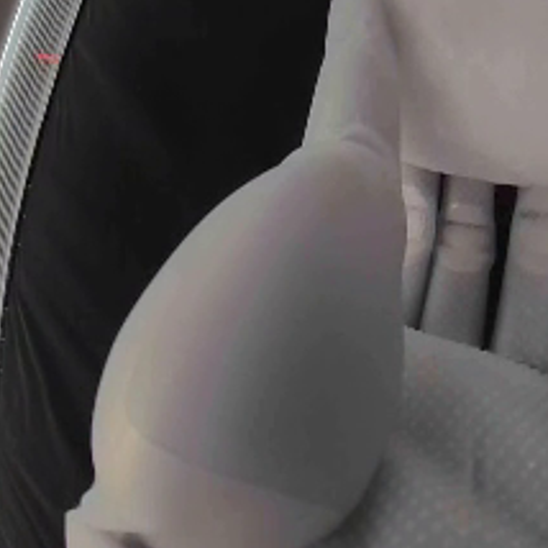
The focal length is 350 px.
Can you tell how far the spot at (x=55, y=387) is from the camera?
Around 0.934m.

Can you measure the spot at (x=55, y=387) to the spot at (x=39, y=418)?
Around 0.146m.

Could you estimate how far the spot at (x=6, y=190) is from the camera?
Around 1.044m.

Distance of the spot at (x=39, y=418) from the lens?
Around 0.974m.

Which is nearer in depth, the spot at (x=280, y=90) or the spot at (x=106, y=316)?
The spot at (x=280, y=90).

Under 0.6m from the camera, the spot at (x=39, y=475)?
No.

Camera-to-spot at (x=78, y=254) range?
Around 0.913m.

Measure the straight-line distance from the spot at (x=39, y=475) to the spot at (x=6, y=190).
Around 0.784m.

